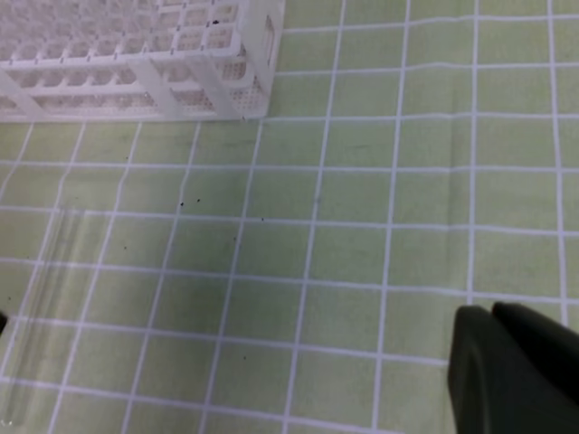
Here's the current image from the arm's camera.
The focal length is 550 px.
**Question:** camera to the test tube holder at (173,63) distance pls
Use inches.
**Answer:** ~13.8 in

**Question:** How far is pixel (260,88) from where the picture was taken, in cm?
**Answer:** ~38.0 cm

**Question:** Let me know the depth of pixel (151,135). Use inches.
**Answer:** ~16.0 in

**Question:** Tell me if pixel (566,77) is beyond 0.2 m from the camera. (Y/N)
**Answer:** Y

